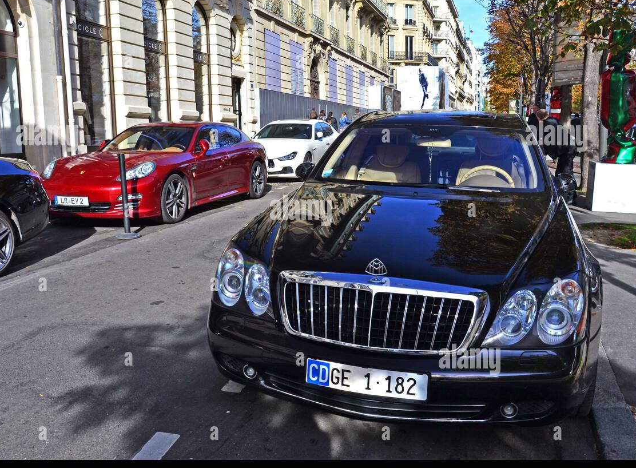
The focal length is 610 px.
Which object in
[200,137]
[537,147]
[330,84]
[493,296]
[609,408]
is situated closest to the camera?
[493,296]

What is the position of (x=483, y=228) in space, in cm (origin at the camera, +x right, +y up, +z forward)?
(86, 3, 322)

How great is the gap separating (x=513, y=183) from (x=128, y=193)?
6.10m

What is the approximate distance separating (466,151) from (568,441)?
6.71 ft

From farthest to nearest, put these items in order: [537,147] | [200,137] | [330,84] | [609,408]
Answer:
[330,84] > [200,137] > [537,147] > [609,408]

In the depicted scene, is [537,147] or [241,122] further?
[241,122]

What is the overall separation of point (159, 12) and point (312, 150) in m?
8.15

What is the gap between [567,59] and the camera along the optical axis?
14694mm

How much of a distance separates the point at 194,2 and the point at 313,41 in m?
14.5

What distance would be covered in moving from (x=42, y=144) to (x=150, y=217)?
6801 millimetres

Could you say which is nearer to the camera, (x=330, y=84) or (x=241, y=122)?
(x=241, y=122)

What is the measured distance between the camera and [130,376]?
3.64 metres

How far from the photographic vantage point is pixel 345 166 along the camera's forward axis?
456cm

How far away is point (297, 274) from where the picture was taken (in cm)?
280

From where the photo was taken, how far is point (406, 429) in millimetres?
3078

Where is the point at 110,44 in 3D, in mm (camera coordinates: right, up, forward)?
(-5886, 5381, 17309)

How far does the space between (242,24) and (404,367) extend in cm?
2542

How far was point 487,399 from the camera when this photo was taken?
8.46 ft

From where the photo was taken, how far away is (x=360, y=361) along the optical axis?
104 inches

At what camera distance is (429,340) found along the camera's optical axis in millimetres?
2615

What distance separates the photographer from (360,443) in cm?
293

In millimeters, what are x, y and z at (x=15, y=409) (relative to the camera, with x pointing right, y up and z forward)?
(-1605, -929, 3207)

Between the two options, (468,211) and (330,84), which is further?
(330,84)
